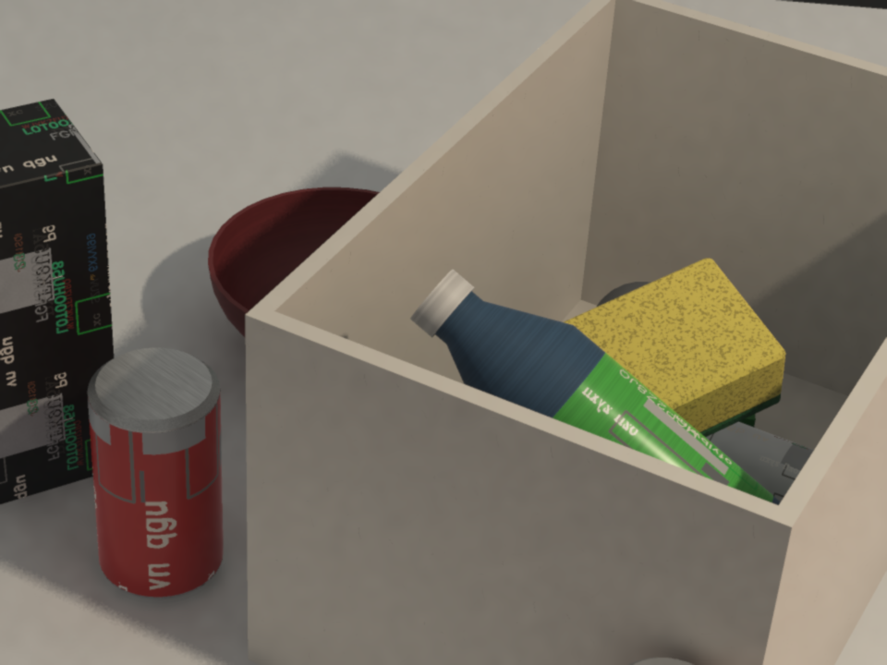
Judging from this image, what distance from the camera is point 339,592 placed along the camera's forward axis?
3.182ft

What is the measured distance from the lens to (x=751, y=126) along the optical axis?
1.163 metres

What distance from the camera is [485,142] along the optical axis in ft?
3.479

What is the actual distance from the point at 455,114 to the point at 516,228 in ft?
1.128

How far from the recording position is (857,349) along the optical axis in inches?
47.53

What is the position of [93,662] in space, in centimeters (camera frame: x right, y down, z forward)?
(-17.7, 16.7, 102.7)

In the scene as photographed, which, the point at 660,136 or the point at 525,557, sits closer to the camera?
the point at 525,557

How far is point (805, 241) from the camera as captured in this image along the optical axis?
46.69 inches

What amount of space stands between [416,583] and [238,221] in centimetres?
38.2

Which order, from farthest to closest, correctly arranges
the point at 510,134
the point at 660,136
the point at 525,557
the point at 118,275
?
1. the point at 118,275
2. the point at 660,136
3. the point at 510,134
4. the point at 525,557

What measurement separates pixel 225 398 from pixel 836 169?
0.379m

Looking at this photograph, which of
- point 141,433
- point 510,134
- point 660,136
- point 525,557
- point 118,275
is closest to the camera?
point 525,557

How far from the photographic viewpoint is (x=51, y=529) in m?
1.103

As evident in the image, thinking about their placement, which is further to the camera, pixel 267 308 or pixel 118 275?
pixel 118 275

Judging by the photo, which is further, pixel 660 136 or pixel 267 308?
pixel 660 136

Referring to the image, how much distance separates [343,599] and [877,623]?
30.0cm

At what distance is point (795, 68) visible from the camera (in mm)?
1130

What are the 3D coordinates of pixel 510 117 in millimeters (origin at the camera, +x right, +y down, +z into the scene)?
(36, -115, 1080)

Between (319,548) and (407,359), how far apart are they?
5.63 inches

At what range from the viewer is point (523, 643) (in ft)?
3.031

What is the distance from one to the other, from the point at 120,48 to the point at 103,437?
587 millimetres

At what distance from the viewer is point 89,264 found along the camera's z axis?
1053 millimetres

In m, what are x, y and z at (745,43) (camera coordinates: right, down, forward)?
(0.169, -0.162, 1.137)
